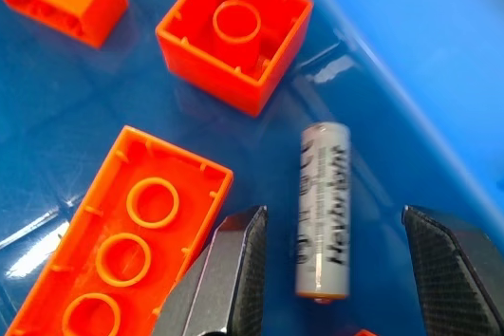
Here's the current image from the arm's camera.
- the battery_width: 0.6 inches
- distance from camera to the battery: 4.1 inches
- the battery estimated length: 2.0 inches
